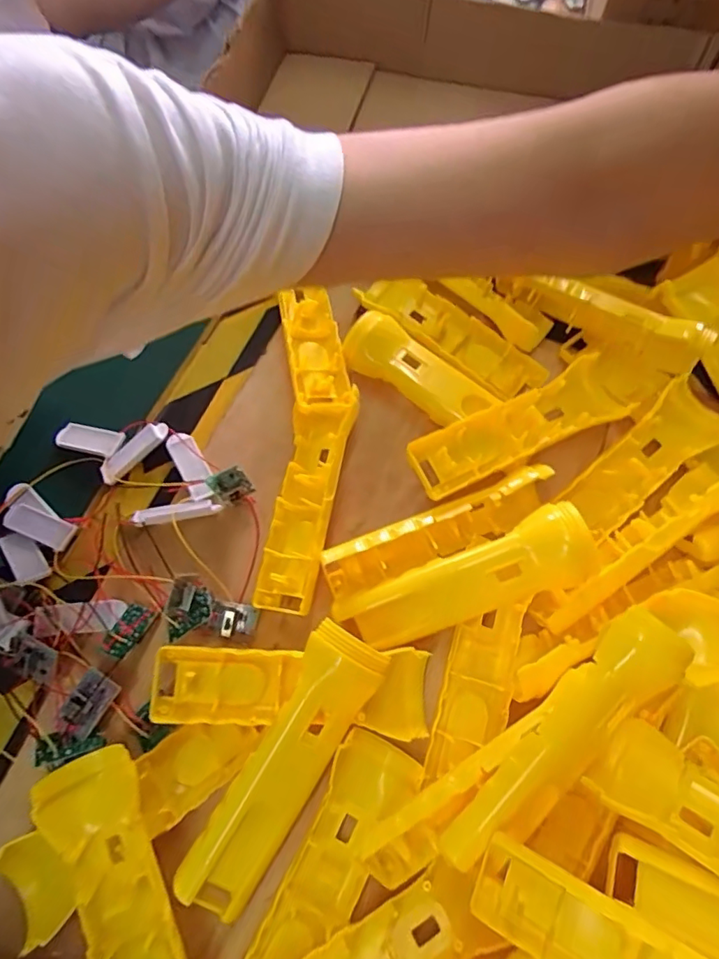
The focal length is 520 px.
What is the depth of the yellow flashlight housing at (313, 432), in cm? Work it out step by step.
Endpoints: (324, 291), (297, 615)
Physical span ~ 23.7 cm
Span in the image = sqrt((324 - 297)**2 + (615 - 291)**2) = 325 px
Distance = focal length * physical span / span in the image = 520 * 23.7 / 325 = 37.9 cm
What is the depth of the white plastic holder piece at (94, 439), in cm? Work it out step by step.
Endpoints: (55, 435), (120, 447)
Physical span ~ 5.1 cm
Span in the image = sqrt((120 - 55)**2 + (447 - 435)**2) = 66 px
Distance = focal length * physical span / span in the image = 520 * 5.1 / 66 = 40.2 cm
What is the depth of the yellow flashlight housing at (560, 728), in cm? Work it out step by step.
Endpoints: (668, 628), (446, 857)
Physical span ~ 16.6 cm
Span in the image = sqrt((668 - 446)**2 + (857 - 628)**2) = 319 px
Distance = focal length * physical span / span in the image = 520 * 16.6 / 319 = 27.1 cm
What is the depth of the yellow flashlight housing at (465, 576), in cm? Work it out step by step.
Endpoints: (361, 638), (589, 533)
Physical span ~ 15.6 cm
Span in the image = sqrt((589 - 361)**2 + (638 - 533)**2) = 251 px
Distance = focal length * physical span / span in the image = 520 * 15.6 / 251 = 32.3 cm
